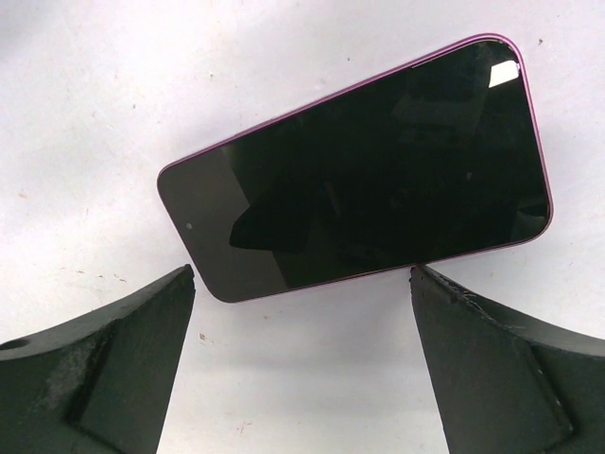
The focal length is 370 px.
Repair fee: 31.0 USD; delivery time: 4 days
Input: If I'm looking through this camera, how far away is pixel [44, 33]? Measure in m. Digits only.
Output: 0.168
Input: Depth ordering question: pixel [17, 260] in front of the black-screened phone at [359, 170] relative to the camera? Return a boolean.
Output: False
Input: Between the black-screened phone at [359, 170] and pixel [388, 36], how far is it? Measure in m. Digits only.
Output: 0.047
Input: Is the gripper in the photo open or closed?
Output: It is open.
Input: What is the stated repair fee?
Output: 31.0 USD
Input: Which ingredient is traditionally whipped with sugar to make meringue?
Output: Egg whites
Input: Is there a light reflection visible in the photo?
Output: Yes, a bright reflection is visible.
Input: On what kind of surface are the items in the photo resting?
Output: A white, slightly marked surface
